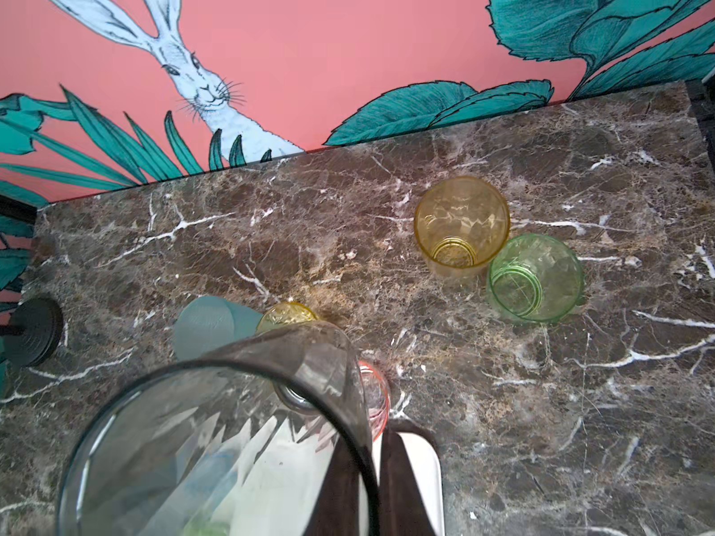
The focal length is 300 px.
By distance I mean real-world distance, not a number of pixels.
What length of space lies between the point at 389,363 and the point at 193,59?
1.383 feet

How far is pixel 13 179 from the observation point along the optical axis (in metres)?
0.558

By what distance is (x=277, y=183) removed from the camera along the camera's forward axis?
500 mm

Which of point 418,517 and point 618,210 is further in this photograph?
point 618,210

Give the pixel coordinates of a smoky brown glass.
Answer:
[219, 441]

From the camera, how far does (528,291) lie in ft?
1.208

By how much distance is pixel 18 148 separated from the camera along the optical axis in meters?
0.489

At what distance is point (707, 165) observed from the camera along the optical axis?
352 millimetres

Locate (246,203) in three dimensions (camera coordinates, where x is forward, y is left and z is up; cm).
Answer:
(50.6, 18.2, 10.0)

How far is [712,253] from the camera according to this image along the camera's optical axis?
0.331 m

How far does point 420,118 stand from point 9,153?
0.650 metres

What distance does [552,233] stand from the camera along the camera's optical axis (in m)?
0.379

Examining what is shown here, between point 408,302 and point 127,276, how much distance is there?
486 mm

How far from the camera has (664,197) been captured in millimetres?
355

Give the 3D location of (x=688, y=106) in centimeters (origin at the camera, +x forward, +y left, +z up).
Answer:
(37.4, -42.0, 19.0)

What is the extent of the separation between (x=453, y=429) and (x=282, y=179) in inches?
16.56

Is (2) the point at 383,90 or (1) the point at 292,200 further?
(1) the point at 292,200
